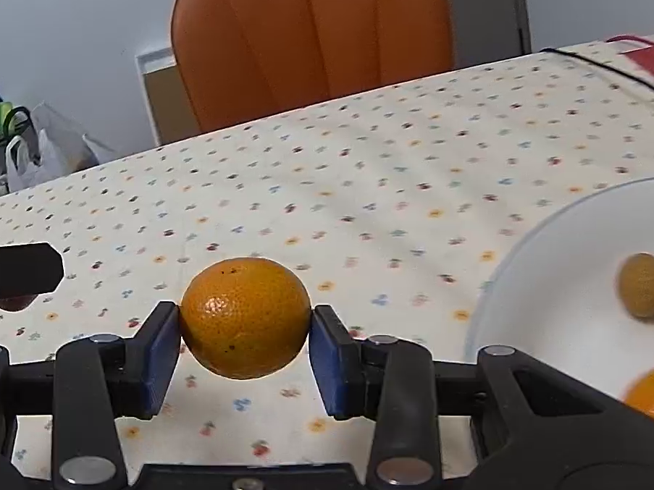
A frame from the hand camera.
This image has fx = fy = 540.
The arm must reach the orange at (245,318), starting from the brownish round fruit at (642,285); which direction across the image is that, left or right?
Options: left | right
left
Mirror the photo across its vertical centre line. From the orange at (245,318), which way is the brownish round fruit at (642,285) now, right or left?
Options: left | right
left
